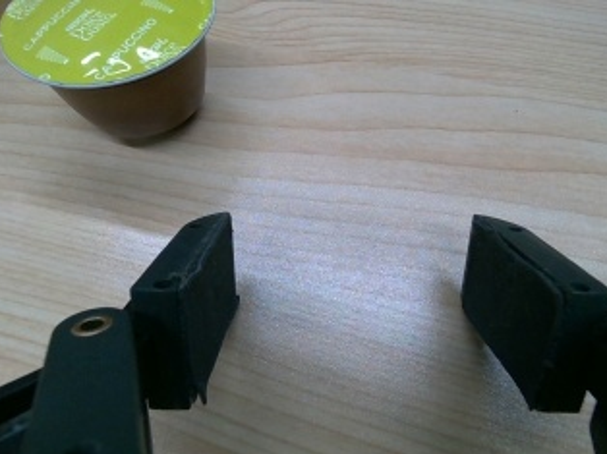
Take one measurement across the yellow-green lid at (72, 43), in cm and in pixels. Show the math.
Real size ≈ 4.7 cm
Edges: (0, 43), (196, 43)
Size in pixels = 196 - 0 = 196 px
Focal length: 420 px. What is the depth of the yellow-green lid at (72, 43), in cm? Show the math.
Distance = focal length * real size / size in pixels = 420 * 4.7 / 196 = 10.1 cm
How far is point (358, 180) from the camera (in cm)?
12.5
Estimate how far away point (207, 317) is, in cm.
7.2
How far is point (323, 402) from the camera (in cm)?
9.5
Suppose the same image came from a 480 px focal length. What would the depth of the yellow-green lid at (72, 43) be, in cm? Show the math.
Distance = focal length * real size / size in pixels = 480 * 4.7 / 196 = 11.5 cm
